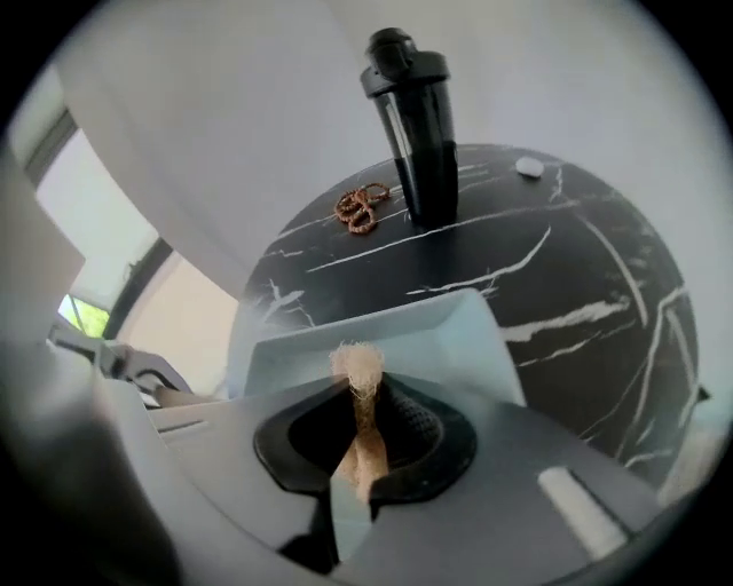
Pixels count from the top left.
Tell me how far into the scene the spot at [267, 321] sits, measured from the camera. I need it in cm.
Roughly 21.7 centimetres from the viewpoint.
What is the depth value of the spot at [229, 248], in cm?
49.2 centimetres or so.
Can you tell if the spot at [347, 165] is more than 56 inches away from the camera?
no
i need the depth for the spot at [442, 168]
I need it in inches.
Its depth is about 6.4 inches.
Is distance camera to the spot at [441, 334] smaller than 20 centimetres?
yes
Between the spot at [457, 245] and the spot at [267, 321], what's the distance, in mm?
Around 261 millimetres.
